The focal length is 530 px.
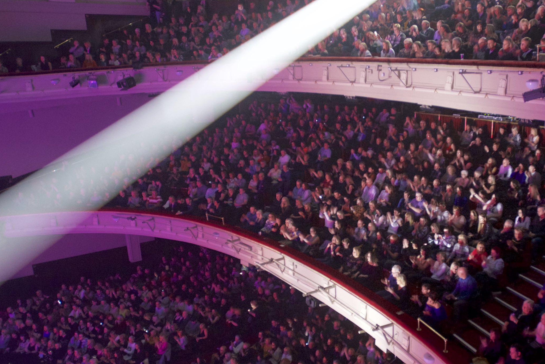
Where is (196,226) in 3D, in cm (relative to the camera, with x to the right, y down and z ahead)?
(-172, 111, 1325)

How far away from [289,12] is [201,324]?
8.07 m

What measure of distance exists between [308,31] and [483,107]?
6565 mm

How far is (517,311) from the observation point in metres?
6.11

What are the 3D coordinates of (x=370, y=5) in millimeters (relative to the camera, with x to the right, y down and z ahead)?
(2220, -3868, 11867)

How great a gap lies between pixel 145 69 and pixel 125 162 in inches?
123

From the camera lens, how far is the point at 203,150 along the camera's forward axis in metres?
16.5

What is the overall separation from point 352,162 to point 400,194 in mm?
2065

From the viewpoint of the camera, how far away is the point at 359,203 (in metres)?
9.32

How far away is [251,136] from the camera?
49.0 feet

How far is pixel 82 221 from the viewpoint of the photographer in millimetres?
15653

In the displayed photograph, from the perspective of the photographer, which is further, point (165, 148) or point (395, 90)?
point (165, 148)

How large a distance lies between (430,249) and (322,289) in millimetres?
2321

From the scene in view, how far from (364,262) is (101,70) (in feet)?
31.0

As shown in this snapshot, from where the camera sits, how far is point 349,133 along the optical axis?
38.9 ft

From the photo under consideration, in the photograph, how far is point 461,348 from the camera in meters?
6.04

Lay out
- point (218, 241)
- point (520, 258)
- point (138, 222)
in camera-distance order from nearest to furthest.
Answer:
point (520, 258) < point (218, 241) < point (138, 222)

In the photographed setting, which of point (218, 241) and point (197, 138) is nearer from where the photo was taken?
point (218, 241)

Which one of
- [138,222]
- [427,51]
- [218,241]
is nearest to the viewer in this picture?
[427,51]

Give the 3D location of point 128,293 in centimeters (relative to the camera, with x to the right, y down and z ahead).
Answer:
(-377, 310, 1530)

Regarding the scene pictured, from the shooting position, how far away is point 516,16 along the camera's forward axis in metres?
7.38

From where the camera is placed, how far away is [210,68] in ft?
46.9

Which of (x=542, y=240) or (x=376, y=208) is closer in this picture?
(x=542, y=240)
